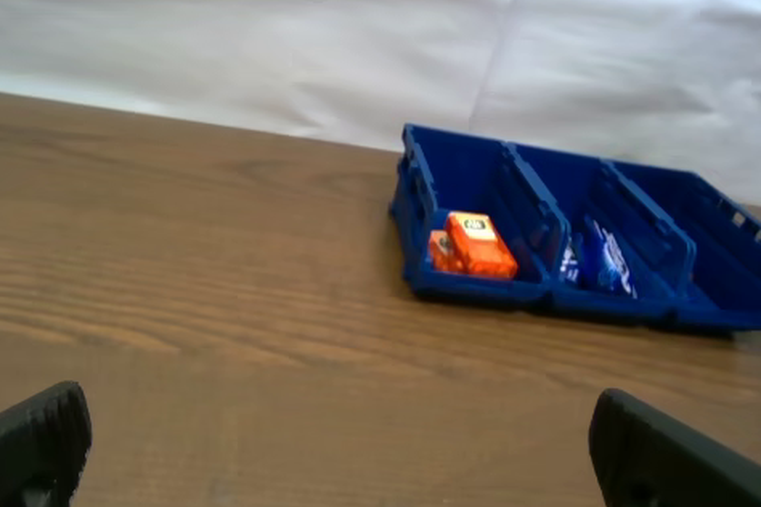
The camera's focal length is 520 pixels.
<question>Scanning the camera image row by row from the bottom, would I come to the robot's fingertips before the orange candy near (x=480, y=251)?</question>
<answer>Yes</answer>
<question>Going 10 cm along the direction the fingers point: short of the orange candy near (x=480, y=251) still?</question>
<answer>Yes</answer>
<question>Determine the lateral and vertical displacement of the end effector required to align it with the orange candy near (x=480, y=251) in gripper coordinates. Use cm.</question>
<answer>Right 9.4 cm, then down 11.2 cm</answer>
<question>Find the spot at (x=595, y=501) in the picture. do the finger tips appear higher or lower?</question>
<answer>Higher</answer>
